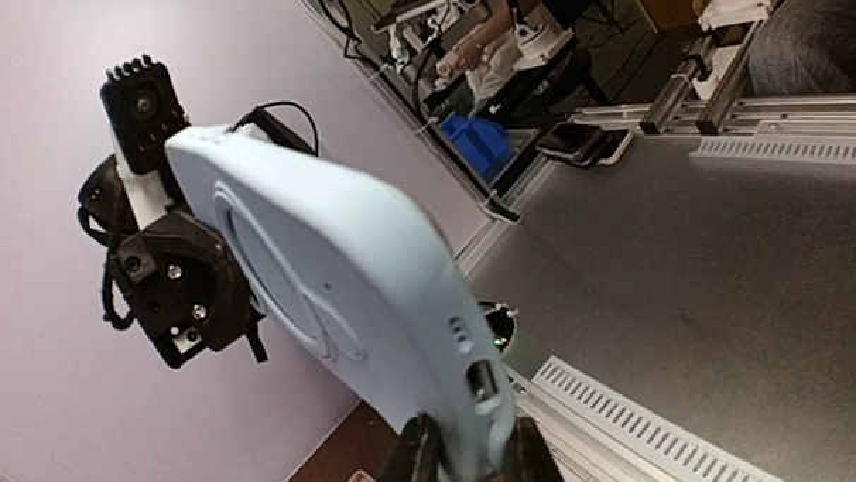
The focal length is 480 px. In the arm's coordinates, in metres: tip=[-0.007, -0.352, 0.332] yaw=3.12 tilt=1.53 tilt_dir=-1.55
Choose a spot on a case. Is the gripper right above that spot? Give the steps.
Case: at (327, 250)
Going straight down, the gripper lands at: (470, 440)
Gap right in the image ≈ 0.013 m (measured in the arm's xy plane; from this camera angle, the point appears left of the landing spot)
Gap up in the image ≈ 0.003 m
Image right, in the arm's axes = (cos(yaw), sin(yaw)) = (cos(3.12), sin(3.12)) = (-1.000, 0.022)
Image up, in the arm's axes = (-sin(yaw), cos(yaw)) = (-0.022, -1.000)
Move = gap right × image right + gap up × image up = 0.013 × (-1.000, 0.022) + 0.003 × (-0.022, -1.000) = (-0.013, -0.003) m
New position = tip + move = (-0.007, -0.352) + (-0.013, -0.003) = (-0.020, -0.355) m
Length of the move = √((-0.013)² + (-0.003)²) = 0.013 m
Lined up (within 0.02 m)? 0.013 < 0.02, so yes
